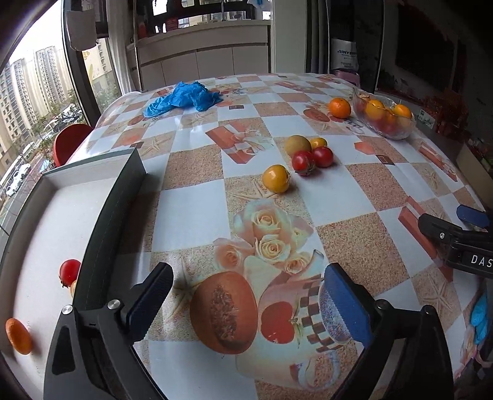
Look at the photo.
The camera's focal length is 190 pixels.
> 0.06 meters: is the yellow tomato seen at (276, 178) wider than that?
no
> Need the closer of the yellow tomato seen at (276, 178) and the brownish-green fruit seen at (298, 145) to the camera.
yellow tomato
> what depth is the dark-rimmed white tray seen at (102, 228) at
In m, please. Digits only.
0.110
